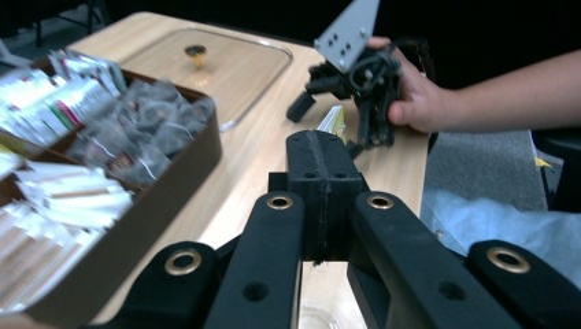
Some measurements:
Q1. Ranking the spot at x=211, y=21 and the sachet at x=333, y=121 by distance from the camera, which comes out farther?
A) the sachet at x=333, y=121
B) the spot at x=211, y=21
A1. B

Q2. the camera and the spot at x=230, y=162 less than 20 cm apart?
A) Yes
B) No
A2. B

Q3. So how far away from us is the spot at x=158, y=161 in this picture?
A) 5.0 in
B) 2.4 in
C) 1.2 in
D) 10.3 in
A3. D

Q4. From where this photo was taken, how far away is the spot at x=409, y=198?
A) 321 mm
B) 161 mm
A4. A

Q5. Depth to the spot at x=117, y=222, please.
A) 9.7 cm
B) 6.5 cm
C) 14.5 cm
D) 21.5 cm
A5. D

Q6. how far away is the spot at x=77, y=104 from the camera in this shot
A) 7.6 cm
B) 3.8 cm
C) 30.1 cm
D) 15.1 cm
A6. C

